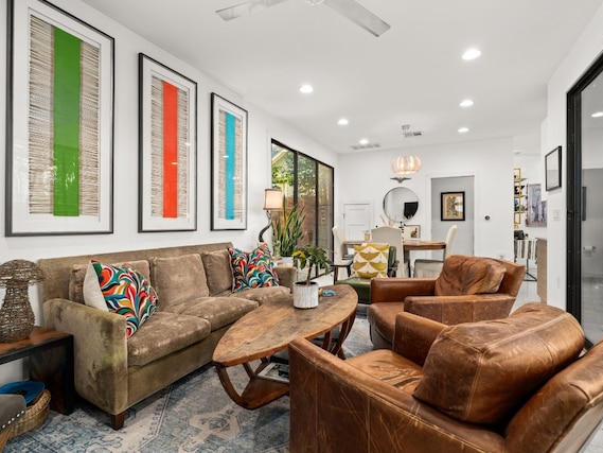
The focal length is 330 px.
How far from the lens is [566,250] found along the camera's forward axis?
3312 millimetres

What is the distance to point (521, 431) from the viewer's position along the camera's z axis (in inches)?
29.6

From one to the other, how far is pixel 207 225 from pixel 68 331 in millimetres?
1928

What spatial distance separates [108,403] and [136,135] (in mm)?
2155

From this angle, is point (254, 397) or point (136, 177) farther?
point (136, 177)

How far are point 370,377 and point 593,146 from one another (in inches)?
123

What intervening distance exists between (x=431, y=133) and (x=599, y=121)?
3.47m

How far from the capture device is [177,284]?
2873 mm

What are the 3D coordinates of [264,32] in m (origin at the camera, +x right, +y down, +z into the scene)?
(-0.32, -1.68, 2.89)

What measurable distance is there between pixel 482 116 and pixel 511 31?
2476mm

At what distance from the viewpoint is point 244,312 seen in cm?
280

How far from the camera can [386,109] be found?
4.87m

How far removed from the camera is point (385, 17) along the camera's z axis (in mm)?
2696

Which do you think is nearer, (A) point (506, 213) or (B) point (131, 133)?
(B) point (131, 133)

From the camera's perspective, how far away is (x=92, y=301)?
2.10 m

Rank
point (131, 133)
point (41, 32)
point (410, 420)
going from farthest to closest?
point (131, 133) > point (41, 32) > point (410, 420)

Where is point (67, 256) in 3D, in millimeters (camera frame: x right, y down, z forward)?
(-1710, 217, 2451)

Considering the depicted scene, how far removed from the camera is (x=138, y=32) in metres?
2.96

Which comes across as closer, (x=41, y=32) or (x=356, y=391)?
(x=356, y=391)

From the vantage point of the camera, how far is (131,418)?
1.94 m

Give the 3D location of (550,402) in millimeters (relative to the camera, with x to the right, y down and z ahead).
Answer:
(541, 382, 717)

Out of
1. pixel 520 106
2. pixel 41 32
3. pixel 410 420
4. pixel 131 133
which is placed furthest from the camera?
pixel 520 106

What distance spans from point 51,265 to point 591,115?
14.7ft
